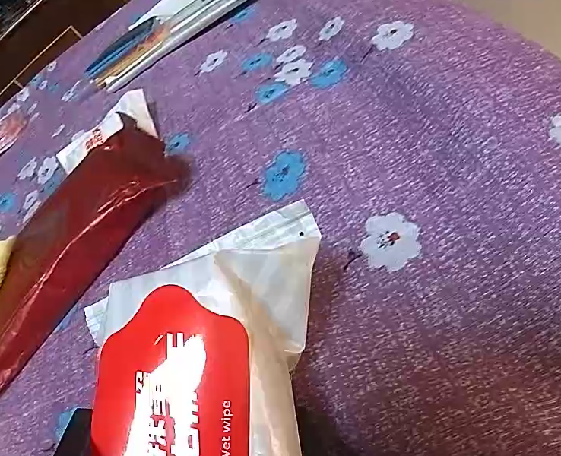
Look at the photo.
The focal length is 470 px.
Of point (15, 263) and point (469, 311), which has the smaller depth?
point (469, 311)
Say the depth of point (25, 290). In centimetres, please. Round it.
20
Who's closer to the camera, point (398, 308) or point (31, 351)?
point (398, 308)
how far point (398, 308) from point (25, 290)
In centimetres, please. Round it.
17
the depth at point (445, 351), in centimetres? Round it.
11
